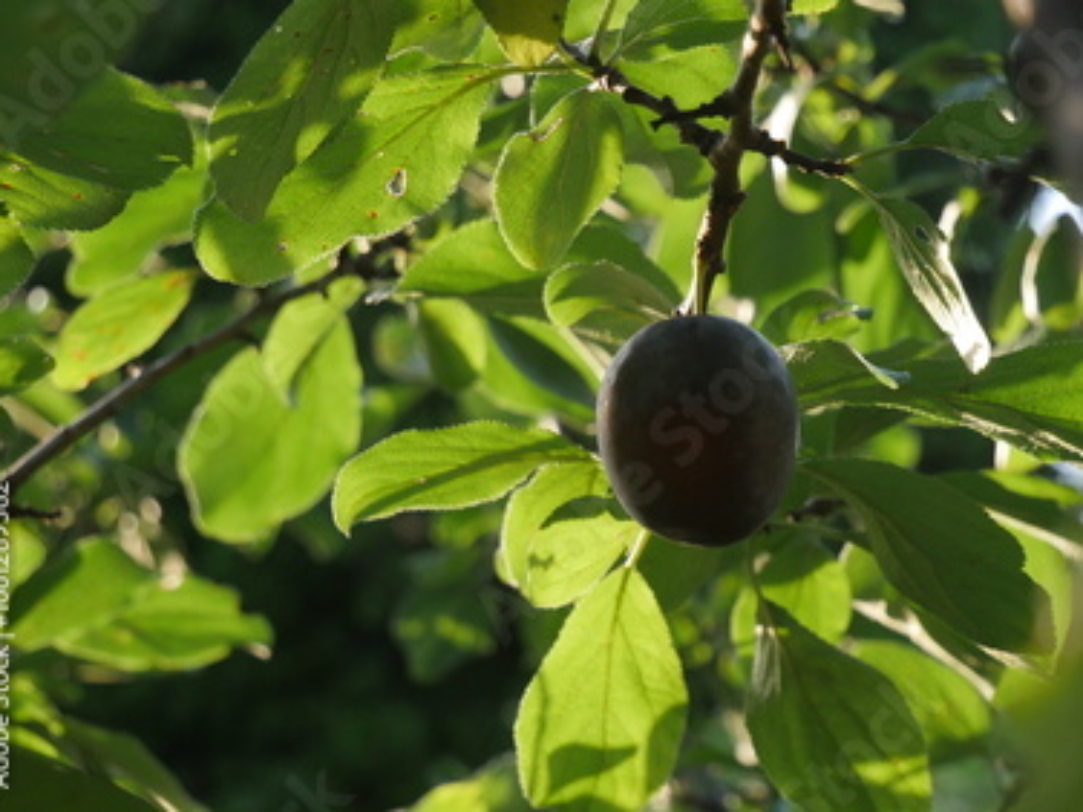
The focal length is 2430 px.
> How much is the width of the dark purple plum located at 698,430 in cm?
3.8 cm.
> Say the depth of the dark purple plum located at 698,430. I need it in cm.
45.7 cm.
> From where this photo was taken, how far away is the green leaf located at 989,398 in cm?
48.2 cm.
